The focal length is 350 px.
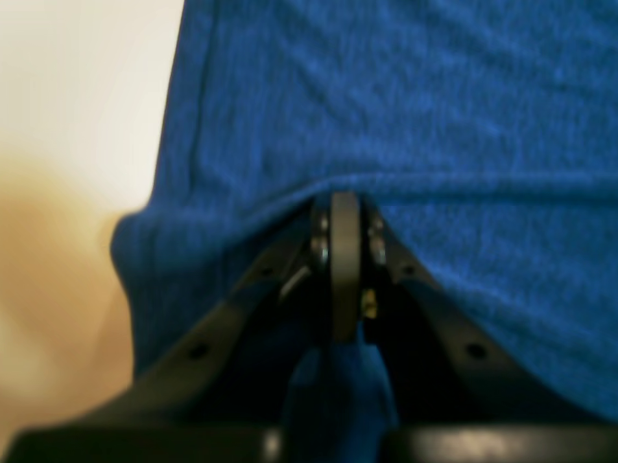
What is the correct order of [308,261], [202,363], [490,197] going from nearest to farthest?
1. [202,363]
2. [308,261]
3. [490,197]

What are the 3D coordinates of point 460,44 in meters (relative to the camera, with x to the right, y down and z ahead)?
(0.058, -0.071, 0.130)

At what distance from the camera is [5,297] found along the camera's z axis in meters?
0.126

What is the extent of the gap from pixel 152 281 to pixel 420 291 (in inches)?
3.68

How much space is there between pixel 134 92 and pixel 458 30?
0.401 feet

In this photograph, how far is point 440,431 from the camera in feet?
0.126

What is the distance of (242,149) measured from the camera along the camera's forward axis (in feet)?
0.435

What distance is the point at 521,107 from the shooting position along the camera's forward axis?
0.128 metres

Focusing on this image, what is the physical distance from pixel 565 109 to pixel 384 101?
0.227ft

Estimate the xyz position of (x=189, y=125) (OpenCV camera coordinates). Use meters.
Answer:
(-0.043, -0.039, 0.134)

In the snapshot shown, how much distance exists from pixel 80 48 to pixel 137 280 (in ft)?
0.289

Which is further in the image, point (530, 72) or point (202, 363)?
point (530, 72)

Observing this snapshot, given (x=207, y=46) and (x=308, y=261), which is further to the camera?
(x=207, y=46)

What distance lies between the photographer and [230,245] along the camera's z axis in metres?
0.126

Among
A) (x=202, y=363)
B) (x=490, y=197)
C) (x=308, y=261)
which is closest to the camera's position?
(x=202, y=363)

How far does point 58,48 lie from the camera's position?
0.138 metres

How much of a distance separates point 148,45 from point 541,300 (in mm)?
171

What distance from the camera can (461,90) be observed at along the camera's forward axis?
0.131m

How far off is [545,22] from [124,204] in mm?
171

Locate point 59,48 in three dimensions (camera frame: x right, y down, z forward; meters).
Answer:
(-0.091, -0.067, 0.138)

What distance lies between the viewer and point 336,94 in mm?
134

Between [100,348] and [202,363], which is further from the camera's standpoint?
[100,348]

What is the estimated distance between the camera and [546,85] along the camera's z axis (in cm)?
12.7
